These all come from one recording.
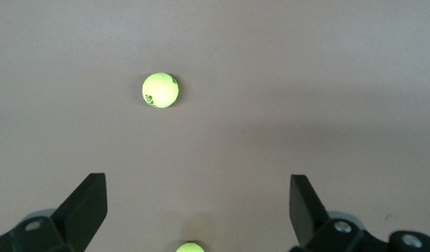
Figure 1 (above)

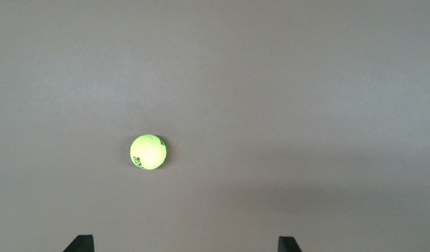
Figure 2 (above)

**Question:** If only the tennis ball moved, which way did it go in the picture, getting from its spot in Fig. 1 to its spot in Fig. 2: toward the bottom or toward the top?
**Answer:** toward the bottom

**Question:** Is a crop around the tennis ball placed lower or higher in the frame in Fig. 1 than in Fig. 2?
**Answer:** higher

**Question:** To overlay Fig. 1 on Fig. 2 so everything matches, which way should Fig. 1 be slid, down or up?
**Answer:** down

